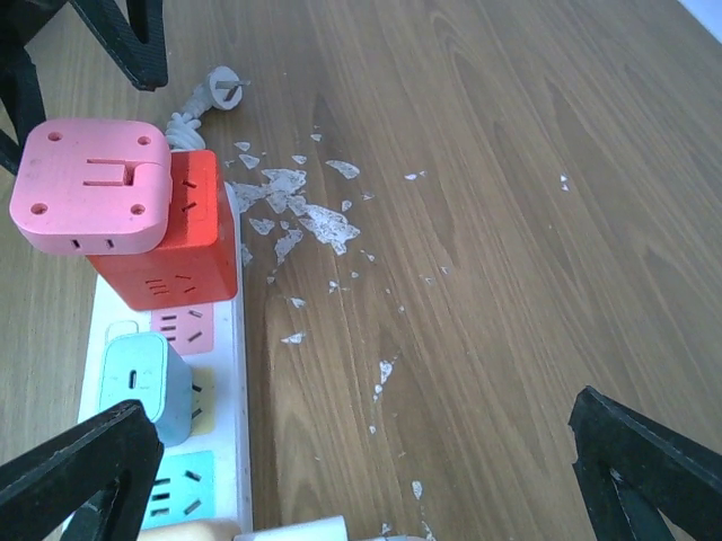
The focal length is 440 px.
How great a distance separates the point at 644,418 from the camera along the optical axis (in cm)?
7.7

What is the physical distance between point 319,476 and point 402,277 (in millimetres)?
133

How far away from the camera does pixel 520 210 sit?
33.4 centimetres

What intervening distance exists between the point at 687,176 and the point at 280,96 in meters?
0.35

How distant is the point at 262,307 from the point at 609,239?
257 millimetres

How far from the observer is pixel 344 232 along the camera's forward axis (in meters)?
0.31

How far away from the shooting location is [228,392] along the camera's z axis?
0.22m

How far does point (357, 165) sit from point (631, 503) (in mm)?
299

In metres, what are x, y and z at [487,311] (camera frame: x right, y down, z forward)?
(0.082, 0.026, 0.291)

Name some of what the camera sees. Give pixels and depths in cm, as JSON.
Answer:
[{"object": "red block", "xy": [182, 254], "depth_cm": 20.0}]

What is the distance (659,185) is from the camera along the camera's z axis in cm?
35.7

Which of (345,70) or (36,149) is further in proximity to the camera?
(345,70)

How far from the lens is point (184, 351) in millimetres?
232

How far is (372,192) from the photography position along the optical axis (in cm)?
33.3

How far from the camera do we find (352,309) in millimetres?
285

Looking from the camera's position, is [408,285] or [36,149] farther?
[408,285]

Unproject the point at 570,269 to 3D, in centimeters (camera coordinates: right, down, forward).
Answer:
(14.7, -0.2, 31.1)

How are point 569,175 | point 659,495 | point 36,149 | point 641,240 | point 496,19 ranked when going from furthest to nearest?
point 496,19 → point 569,175 → point 641,240 → point 36,149 → point 659,495
